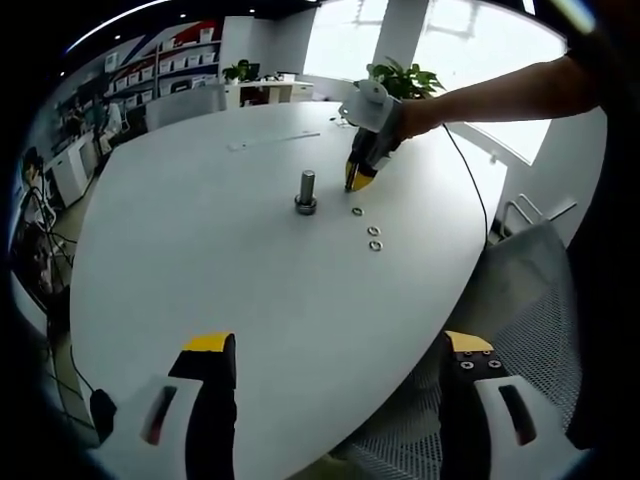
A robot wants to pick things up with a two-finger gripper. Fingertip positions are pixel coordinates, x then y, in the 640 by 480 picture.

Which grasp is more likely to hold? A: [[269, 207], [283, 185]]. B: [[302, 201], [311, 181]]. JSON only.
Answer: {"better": "B", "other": "misses"}

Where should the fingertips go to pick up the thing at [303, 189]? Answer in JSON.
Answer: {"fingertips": [[293, 190], [319, 192]]}

